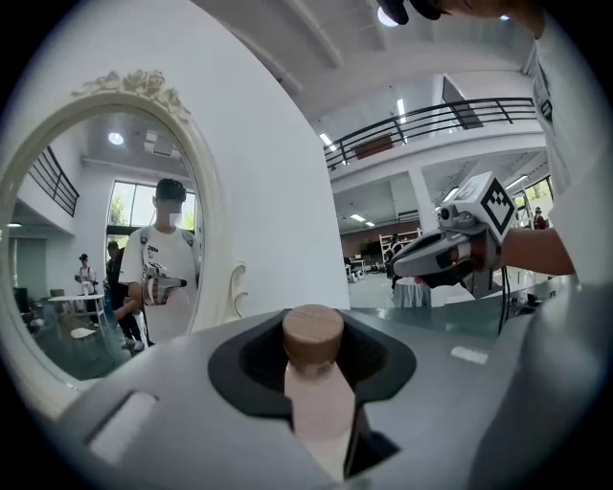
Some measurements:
Pick the nearer of pixel (346, 178) and pixel (194, 179).
Answer:
Pixel (194, 179)
I'm trying to figure out if pixel (192, 213) or pixel (274, 159) is closer to the camera. Which?
Answer:
Pixel (192, 213)
distance from pixel (190, 272) to pixel (194, 179) (cm)? Round it.
Answer:
Approximately 20 centimetres
What's the z-distance of pixel (190, 272) from the camera (cm)? Round it.
Answer:
Approximately 23 centimetres
closer one? pixel (379, 151) / pixel (286, 294)
Answer:
Pixel (286, 294)
